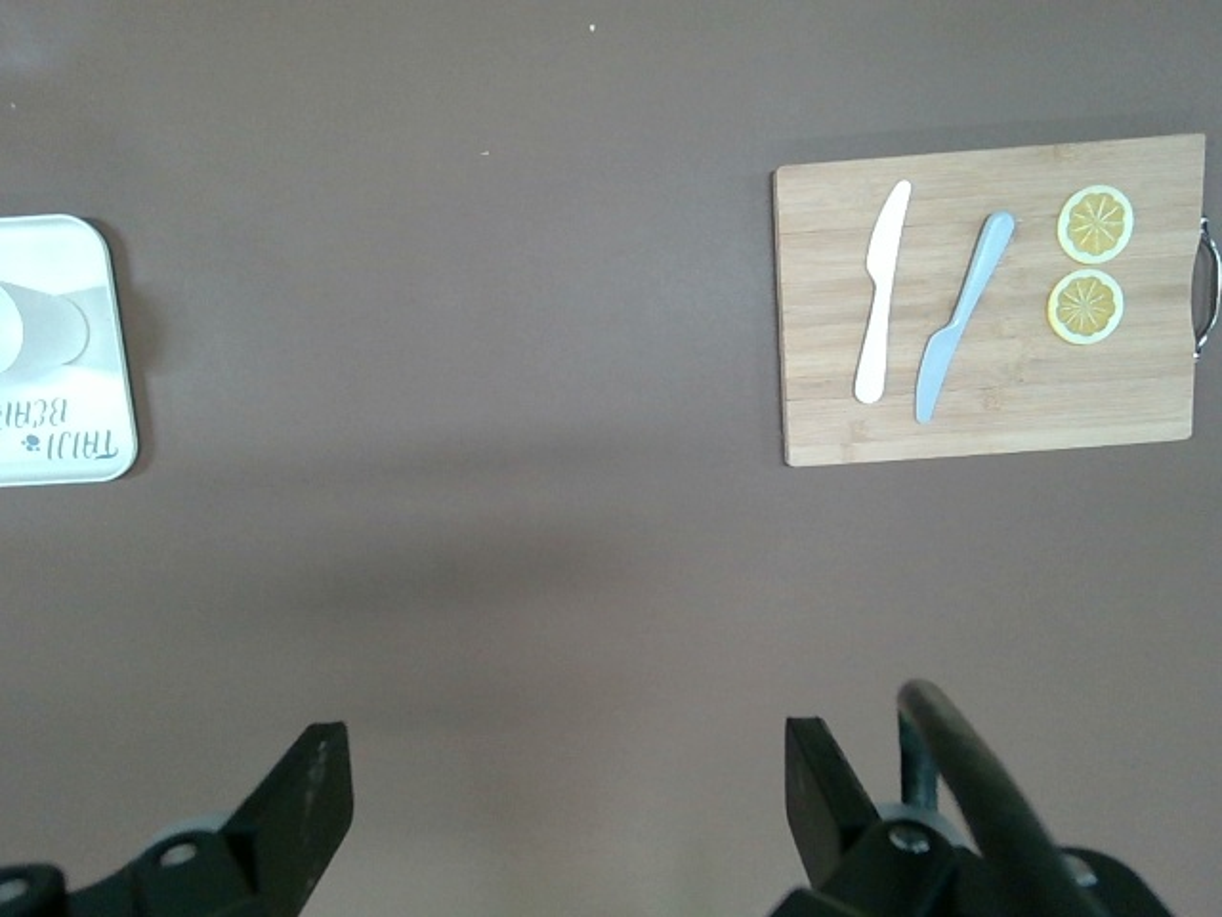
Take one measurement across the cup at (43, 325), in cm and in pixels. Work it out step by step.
Actual size ≈ 6.0 cm
Edge pixels: (43, 293), (43, 369)
Size in the image = 369 - 293 = 76 px
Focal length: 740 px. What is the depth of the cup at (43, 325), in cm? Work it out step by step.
Depth = focal length × actual size / size in the image = 740 × 6.0 / 76 = 58.4 cm
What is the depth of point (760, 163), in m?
0.58
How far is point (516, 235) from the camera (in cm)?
59.7
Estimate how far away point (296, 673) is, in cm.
65.5
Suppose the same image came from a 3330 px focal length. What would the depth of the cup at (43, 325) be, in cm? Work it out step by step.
Depth = focal length × actual size / size in the image = 3330 × 6.0 / 76 = 262.9 cm
